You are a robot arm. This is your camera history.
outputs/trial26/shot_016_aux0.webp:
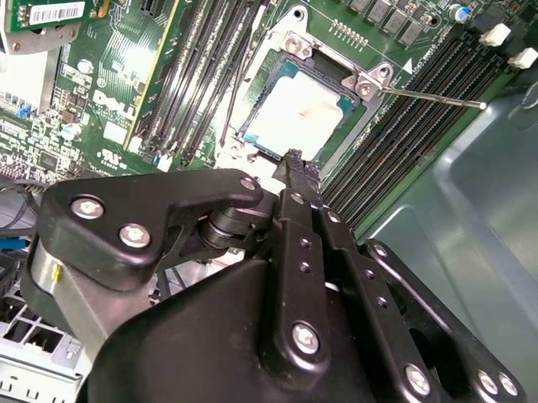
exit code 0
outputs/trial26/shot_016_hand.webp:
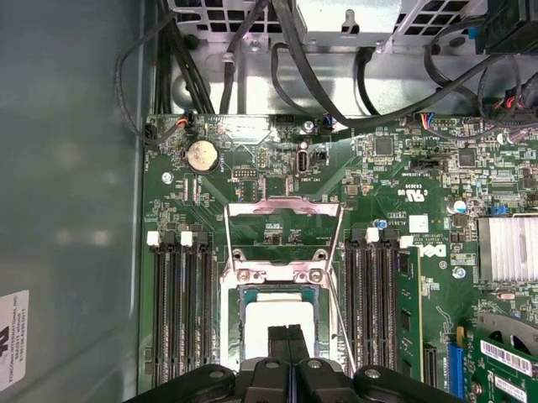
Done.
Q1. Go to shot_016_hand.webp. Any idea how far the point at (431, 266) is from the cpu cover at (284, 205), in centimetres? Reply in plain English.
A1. Best guess: 10.6 centimeters.

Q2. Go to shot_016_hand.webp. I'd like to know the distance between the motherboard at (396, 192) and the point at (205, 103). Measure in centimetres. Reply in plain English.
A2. Best guess: 14.7 centimeters.

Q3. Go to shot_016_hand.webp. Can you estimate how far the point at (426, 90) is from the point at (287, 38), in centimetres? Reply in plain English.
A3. My estimate is 13.7 centimeters.

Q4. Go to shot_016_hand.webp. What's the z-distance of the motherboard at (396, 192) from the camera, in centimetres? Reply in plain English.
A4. Roughly 22.6 centimeters from the viewpoint.

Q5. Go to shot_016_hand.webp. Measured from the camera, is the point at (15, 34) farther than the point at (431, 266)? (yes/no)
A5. No.

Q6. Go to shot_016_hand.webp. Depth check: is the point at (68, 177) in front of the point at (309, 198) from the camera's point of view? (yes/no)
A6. Yes.

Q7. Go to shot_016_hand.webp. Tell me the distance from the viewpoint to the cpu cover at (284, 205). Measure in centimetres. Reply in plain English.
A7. It's about 22.1 centimeters away.

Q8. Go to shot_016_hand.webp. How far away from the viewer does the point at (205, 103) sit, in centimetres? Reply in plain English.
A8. About 23.9 centimeters.

